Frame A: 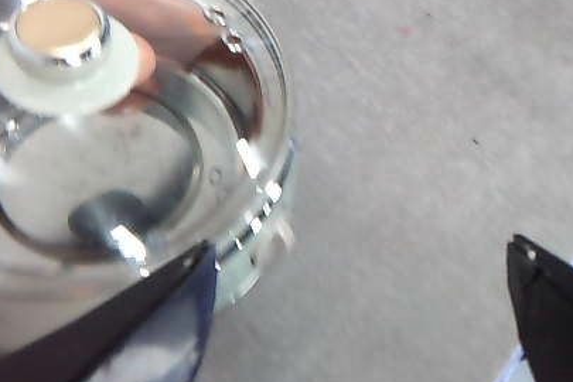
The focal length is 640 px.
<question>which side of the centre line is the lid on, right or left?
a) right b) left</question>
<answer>b) left</answer>
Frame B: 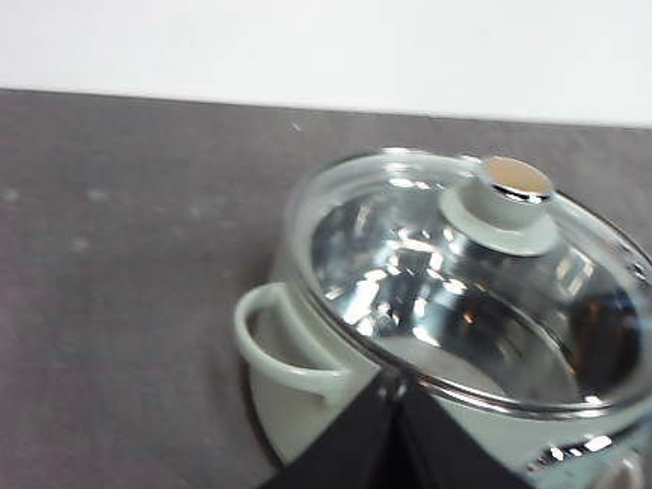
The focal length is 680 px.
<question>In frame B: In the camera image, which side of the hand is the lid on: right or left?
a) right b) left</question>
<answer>a) right</answer>
